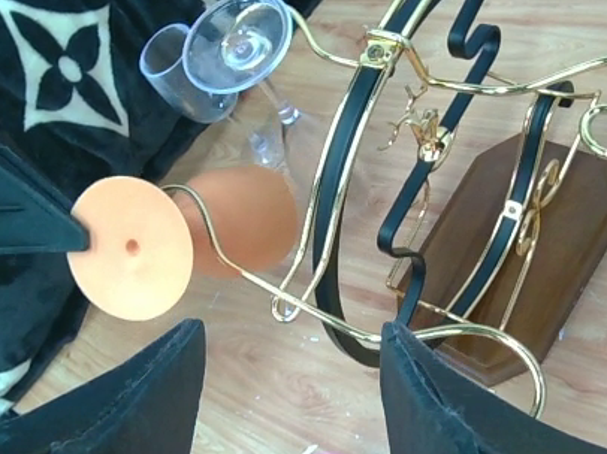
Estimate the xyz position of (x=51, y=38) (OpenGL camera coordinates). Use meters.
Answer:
(-0.244, 0.183, -0.576)

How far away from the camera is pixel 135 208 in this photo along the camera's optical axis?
300mm

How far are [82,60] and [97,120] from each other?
5.9cm

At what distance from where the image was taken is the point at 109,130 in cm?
62.3

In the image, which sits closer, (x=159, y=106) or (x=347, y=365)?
(x=347, y=365)

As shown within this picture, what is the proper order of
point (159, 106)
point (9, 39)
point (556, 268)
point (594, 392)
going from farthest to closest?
1. point (159, 106)
2. point (9, 39)
3. point (556, 268)
4. point (594, 392)

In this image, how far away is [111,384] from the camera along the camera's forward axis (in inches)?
3.92

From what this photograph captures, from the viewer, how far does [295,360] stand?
1.811ft

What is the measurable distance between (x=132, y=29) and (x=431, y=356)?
1.898 feet

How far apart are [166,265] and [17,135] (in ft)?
1.218

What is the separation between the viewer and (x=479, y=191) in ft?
1.709

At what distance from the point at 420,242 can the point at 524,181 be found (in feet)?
0.410

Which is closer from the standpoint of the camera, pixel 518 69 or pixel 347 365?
pixel 347 365

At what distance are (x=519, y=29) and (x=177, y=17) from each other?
0.356 meters

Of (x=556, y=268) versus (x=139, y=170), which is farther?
(x=139, y=170)

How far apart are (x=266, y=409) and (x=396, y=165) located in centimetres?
27.3

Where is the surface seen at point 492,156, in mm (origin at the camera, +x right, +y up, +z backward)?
(173, 65, -532)

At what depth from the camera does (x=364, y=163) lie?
611mm

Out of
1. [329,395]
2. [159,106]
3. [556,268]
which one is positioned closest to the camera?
[556,268]

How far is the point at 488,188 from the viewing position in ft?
1.700

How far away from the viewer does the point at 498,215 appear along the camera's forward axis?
490mm

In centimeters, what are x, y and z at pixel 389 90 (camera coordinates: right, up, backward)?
(9.3, 14.7, -63.5)

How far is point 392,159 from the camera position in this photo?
59.7cm
